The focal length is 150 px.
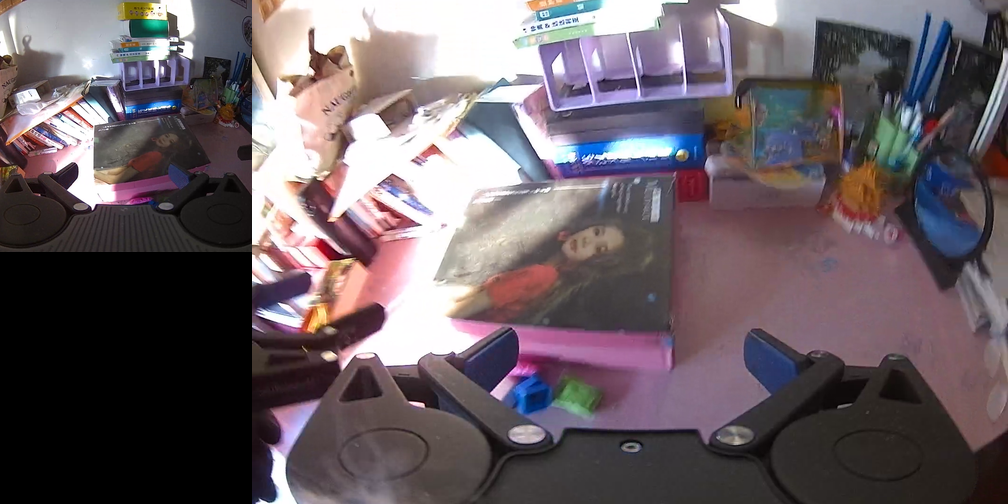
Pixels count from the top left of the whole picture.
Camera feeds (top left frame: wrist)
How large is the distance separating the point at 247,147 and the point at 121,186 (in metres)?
0.253

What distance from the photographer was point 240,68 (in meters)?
0.526

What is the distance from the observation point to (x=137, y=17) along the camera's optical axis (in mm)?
341

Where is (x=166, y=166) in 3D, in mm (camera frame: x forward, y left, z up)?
(315, -95, -92)

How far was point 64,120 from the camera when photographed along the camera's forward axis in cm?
47.0

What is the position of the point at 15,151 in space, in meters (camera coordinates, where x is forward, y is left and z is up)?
(0.416, 0.408, -0.094)

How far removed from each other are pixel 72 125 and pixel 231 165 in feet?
1.937

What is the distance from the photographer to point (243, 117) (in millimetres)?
541

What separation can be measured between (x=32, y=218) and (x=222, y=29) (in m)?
0.838

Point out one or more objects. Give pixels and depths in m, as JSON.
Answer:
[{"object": "blue dictionary", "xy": [152, 111], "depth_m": 0.520}]

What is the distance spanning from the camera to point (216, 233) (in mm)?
35

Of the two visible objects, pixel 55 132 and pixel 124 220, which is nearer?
pixel 124 220

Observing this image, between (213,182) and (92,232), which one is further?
(213,182)

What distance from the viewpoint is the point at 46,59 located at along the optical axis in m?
0.456

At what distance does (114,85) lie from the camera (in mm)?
455

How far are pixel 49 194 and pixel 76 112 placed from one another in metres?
0.420

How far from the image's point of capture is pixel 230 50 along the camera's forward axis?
0.537 meters

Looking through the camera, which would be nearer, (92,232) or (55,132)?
(92,232)
